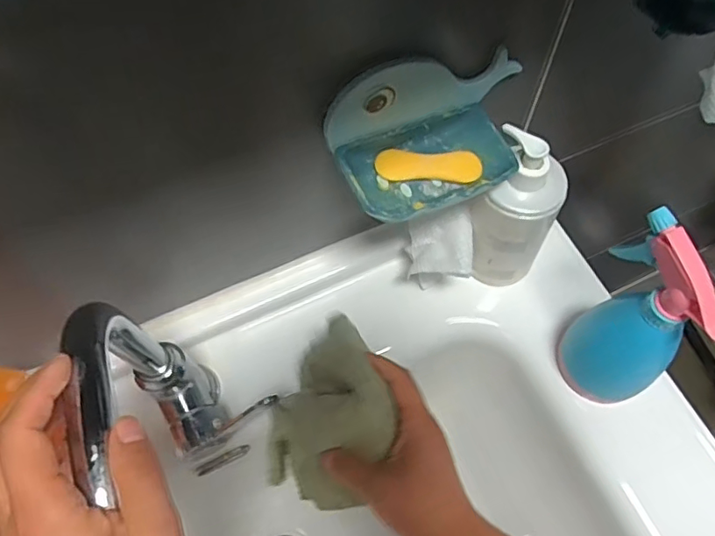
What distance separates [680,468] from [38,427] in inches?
19.99

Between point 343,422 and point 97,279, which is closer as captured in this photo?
point 343,422

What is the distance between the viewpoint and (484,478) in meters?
0.528

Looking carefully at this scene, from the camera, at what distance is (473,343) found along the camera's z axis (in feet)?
1.796

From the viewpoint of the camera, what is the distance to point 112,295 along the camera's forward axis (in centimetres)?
54.1

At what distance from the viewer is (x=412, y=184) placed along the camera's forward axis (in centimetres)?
42.7

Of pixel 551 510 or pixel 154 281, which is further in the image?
pixel 154 281

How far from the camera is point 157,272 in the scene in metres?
0.565

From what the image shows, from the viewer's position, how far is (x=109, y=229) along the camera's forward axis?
1.758 feet

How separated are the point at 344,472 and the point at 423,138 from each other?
261 millimetres

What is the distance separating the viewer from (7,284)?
47.8cm

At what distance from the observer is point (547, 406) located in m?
0.517

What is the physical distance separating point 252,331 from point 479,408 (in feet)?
0.766

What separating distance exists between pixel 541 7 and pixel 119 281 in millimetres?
439

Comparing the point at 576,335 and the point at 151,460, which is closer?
the point at 151,460

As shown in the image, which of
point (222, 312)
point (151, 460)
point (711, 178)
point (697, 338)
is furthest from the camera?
point (711, 178)

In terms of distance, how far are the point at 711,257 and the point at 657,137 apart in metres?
0.407

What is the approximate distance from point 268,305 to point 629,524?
382mm

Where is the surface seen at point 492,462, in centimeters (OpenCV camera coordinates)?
(13.0, 18.6, 52.5)

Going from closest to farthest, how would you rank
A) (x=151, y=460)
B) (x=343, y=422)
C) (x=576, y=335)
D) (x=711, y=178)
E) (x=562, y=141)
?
(x=151, y=460)
(x=343, y=422)
(x=576, y=335)
(x=562, y=141)
(x=711, y=178)

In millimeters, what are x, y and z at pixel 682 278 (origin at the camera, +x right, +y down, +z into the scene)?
(216, 7, 357)

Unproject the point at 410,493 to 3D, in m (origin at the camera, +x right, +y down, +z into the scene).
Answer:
(0.035, 0.148, 0.363)

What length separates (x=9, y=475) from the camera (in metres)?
0.240
